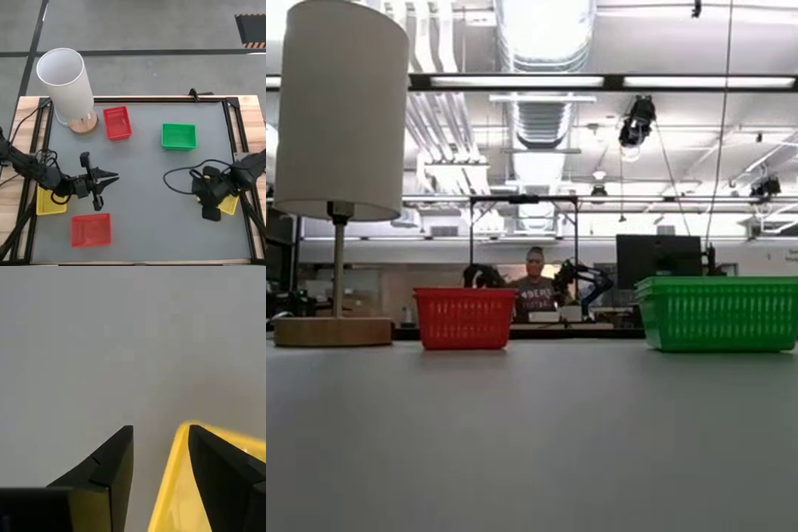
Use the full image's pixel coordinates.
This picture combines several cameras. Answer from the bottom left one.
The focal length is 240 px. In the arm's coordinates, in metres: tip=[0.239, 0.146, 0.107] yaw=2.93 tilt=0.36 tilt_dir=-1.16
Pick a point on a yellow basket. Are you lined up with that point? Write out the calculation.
Yellow basket: pixel (186, 496)
Going straight down, the gripper lands at: (181, 410)
Gap right in the picture ≈ 0.006 m
Gap up in the picture ≈ -0.081 m
Picture right, in the arm's axes = (cos(yaw), sin(yaw)) = (cos(2.93), sin(2.93)) = (-0.978, 0.210)
Picture up, in the arm's axes = (-sin(yaw), cos(yaw)) = (-0.210, -0.978)
Move = gap right × picture right + gap up × picture up = 0.006 × (-0.978, 0.210) + (-0.081) × (-0.210, -0.978) = (0.011, 0.080) m
Goal = tip + move = (0.239, 0.146) + (0.011, 0.080) = (0.250, 0.226) m
Distance to move = √(0.011² + 0.080²) = 0.081 m
Lined up (within 0.02 m)? 0.081 ≥ 0.02, so no
